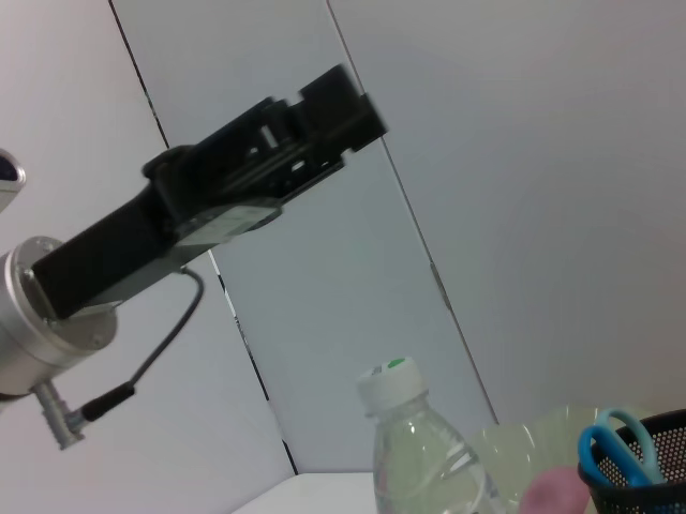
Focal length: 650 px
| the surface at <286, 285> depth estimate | 32.0 inches. |
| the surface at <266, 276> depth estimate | 33.1 inches. |
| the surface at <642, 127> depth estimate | 17.6 inches. |
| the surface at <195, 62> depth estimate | 32.4 inches. |
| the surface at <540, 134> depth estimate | 19.8 inches. |
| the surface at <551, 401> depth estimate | 22.3 inches. |
